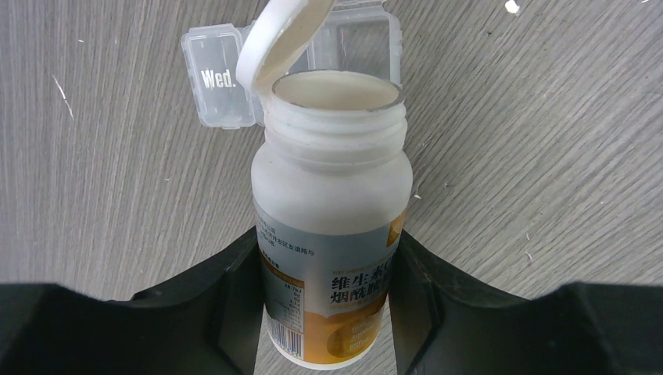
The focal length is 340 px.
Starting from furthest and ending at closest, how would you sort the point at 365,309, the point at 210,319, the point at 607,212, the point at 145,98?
the point at 145,98, the point at 607,212, the point at 365,309, the point at 210,319

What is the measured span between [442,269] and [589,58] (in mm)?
91

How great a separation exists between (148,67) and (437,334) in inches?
7.13

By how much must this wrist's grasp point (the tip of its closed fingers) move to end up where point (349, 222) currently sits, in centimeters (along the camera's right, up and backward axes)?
(0.8, 1.0, 6.2)

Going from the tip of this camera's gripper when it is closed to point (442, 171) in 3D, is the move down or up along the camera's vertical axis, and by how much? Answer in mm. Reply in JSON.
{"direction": "up", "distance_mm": 26}

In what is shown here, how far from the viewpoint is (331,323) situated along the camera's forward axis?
0.351 feet

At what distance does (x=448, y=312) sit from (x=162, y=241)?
21.2 centimetres

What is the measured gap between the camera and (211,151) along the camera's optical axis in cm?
18.3

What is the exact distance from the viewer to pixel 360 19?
0.132m

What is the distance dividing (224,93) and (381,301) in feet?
0.335

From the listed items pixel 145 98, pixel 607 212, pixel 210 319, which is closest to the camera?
pixel 210 319

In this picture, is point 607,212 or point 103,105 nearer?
point 607,212

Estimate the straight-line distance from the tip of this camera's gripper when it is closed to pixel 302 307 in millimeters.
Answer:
48

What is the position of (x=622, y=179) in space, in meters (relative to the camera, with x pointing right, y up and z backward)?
(0.110, 0.003, -0.126)

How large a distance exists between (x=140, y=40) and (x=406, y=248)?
16.4cm

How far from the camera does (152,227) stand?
22.5 cm

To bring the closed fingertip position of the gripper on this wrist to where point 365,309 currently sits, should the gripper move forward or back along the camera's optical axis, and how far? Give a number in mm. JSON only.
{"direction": "back", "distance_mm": 40}

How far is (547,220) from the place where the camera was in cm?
14.1

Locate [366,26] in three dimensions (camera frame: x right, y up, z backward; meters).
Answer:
(0.014, 0.064, -0.133)

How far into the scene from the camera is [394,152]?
0.292 feet

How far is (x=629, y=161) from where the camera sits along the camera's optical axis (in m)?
0.123

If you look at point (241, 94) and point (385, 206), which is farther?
point (241, 94)

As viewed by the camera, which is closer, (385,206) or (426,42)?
(385,206)

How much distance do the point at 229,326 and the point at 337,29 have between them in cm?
11.5

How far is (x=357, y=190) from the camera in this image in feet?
0.283

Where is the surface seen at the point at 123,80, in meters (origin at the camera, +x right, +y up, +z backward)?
(-0.113, 0.059, -0.183)

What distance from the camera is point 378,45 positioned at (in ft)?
0.441
